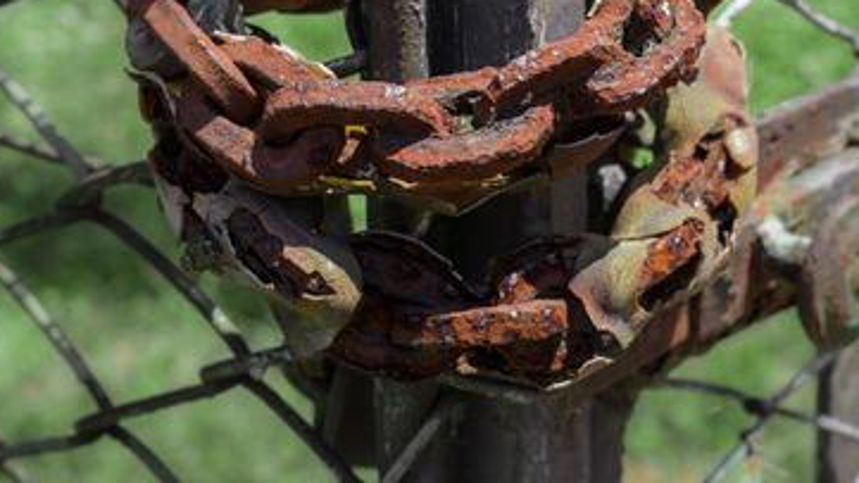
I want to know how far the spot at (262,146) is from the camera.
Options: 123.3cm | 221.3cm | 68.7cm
68.7cm
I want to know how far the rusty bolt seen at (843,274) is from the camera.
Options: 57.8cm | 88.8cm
88.8cm
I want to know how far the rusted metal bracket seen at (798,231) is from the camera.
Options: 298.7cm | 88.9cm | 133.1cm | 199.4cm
88.9cm
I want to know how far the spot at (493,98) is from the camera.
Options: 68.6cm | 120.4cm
68.6cm
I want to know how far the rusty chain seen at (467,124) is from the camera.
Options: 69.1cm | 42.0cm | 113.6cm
69.1cm
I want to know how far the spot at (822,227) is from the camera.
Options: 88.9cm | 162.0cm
88.9cm
